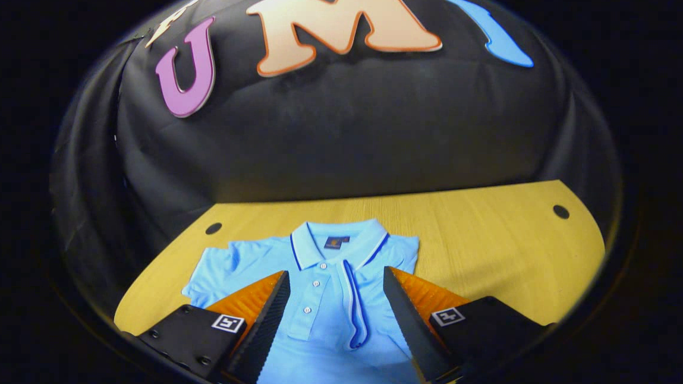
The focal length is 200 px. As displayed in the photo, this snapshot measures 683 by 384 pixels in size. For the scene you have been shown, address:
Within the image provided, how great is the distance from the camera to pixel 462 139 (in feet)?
1.007

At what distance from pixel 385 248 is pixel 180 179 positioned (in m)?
0.610

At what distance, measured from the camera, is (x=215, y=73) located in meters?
0.266

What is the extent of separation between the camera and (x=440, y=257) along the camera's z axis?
23.8cm

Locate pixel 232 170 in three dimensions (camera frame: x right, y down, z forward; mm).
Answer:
(-283, -65, 435)

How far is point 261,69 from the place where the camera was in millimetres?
275

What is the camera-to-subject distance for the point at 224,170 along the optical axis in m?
0.441

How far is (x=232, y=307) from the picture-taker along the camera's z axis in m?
0.076

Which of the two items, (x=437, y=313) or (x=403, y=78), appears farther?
(x=403, y=78)

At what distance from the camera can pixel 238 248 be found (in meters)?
0.330

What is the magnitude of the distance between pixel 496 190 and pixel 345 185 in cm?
36.3

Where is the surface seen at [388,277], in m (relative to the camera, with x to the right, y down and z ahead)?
(0.038, 0.078, 0.136)

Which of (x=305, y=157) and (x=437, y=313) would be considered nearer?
(x=437, y=313)

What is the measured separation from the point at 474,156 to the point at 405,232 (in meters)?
0.234

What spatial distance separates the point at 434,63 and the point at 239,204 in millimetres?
623

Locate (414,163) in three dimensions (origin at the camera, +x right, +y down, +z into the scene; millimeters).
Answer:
(146, -65, 357)

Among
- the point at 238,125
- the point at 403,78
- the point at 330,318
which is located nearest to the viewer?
the point at 330,318

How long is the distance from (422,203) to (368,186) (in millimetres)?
123

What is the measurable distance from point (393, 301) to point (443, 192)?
1.106 feet

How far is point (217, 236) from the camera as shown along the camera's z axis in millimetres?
376

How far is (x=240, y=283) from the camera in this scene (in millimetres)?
244

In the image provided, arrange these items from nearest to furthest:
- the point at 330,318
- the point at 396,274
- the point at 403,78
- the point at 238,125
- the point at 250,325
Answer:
1. the point at 250,325
2. the point at 396,274
3. the point at 330,318
4. the point at 403,78
5. the point at 238,125

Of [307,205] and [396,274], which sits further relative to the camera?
[307,205]
